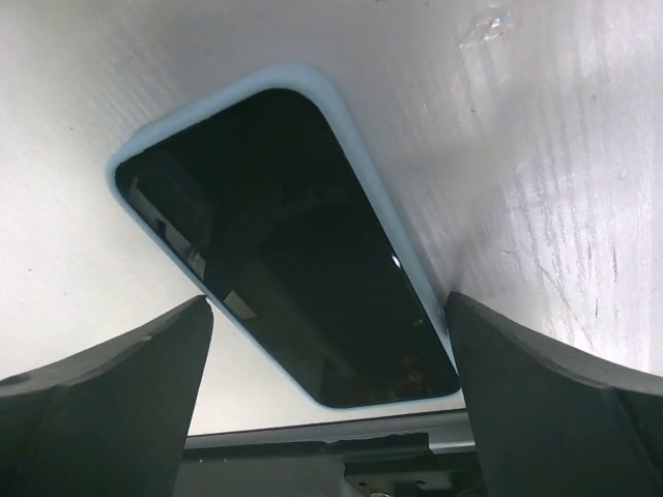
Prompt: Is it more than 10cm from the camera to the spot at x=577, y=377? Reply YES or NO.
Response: NO

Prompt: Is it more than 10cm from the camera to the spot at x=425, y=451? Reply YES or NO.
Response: YES

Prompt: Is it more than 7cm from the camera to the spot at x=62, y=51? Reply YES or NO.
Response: YES

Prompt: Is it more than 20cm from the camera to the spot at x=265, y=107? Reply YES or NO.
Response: NO

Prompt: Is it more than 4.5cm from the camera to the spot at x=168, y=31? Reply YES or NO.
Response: YES

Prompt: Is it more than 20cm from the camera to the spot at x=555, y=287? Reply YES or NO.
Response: NO

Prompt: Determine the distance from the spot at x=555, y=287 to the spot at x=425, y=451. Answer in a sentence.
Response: Measured point to point, the spot at x=555, y=287 and the spot at x=425, y=451 are 14.5cm apart.

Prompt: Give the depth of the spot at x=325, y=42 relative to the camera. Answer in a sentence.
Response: The spot at x=325, y=42 lies at roughly 9.5cm from the camera.

